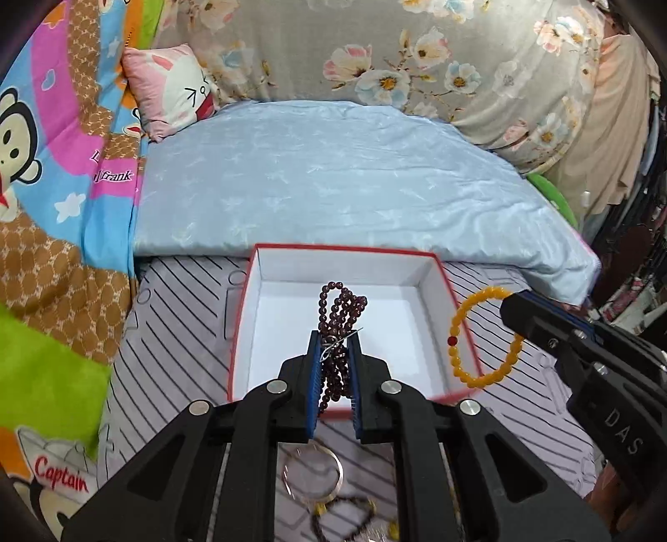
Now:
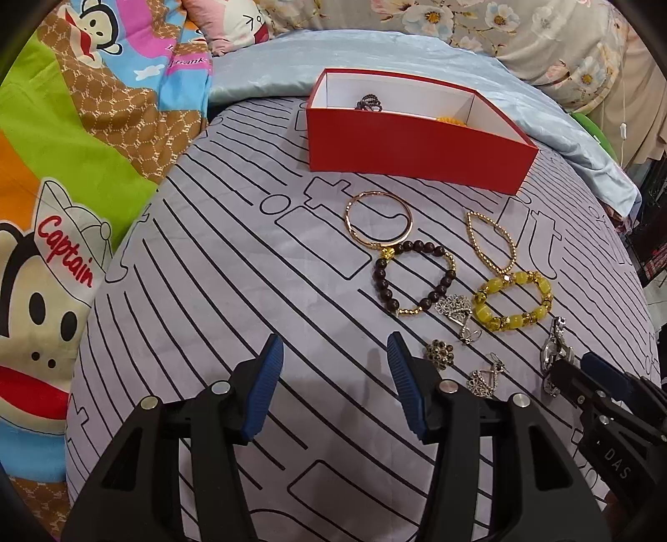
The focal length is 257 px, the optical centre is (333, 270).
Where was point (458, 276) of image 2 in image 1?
[378, 512]
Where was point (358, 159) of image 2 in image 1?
hidden
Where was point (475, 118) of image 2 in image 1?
[427, 285]
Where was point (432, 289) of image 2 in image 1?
[356, 528]
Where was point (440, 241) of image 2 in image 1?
[366, 487]
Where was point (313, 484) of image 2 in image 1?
out of view
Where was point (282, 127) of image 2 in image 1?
[210, 332]
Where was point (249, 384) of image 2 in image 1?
on the gripper
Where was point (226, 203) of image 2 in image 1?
hidden
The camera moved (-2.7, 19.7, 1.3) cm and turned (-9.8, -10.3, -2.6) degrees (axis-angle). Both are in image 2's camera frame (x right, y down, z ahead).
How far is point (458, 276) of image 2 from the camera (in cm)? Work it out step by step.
Match in image 1: (378, 512)
Lens distortion: too large to triangulate
Depth by eye ≈ 17.1 cm
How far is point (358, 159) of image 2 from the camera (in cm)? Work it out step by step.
Match in image 1: hidden, so can't triangulate
Depth by eye ≈ 21.7 cm
